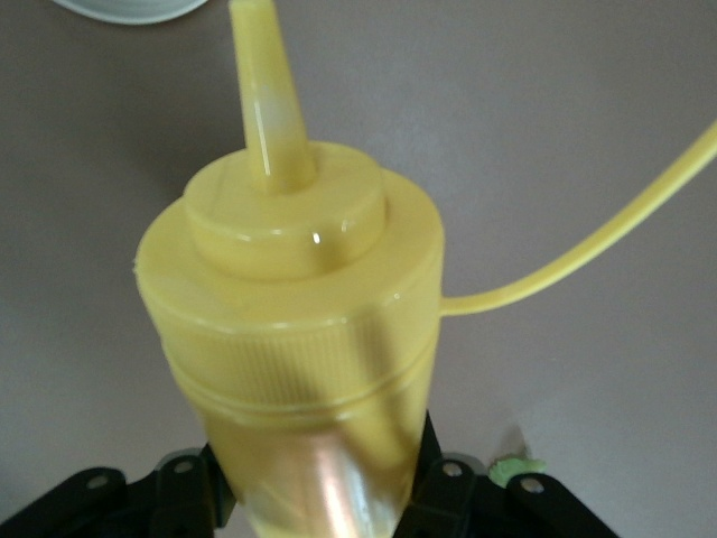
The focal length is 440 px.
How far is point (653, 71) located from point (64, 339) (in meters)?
0.590

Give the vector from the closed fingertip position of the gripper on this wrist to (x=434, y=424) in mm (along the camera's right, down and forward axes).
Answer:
(91, 110, 316)

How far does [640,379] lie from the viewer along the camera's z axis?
19.01 inches

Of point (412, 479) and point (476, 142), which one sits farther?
point (476, 142)

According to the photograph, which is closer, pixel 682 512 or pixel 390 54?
pixel 390 54

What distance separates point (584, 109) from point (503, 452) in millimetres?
374

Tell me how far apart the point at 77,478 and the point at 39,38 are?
14.27 inches

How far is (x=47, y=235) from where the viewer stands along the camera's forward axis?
0.377 m

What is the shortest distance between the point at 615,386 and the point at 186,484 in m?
0.505

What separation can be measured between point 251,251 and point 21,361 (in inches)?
18.53

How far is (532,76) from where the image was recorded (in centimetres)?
36.8

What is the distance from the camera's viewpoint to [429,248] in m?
0.079

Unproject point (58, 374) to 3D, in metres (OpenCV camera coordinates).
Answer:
(-0.297, 0.102, 0.421)

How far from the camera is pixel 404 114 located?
1.211ft

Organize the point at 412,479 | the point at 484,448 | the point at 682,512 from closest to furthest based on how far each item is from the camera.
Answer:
1. the point at 412,479
2. the point at 484,448
3. the point at 682,512

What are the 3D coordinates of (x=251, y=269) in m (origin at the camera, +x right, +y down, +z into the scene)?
(-0.018, 0.000, 0.072)

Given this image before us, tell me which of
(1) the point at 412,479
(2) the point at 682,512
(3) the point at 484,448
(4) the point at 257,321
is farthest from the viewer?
(2) the point at 682,512

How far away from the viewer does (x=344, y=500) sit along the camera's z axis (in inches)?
3.92

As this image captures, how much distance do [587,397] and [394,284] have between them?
0.502 meters

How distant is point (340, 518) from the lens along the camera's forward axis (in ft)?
0.341

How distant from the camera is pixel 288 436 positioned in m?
0.082

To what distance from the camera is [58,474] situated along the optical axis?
18.11 inches

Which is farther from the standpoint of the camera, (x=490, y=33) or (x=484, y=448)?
(x=484, y=448)

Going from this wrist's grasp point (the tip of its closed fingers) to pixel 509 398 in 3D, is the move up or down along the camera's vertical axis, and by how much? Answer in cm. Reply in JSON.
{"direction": "down", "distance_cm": 8.1}

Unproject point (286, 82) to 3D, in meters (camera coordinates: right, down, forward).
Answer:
(-0.013, -0.032, 0.072)

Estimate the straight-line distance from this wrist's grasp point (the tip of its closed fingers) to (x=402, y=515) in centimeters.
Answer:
7.6

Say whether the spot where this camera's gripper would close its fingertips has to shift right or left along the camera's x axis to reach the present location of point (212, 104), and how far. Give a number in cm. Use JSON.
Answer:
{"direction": "left", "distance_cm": 11.1}
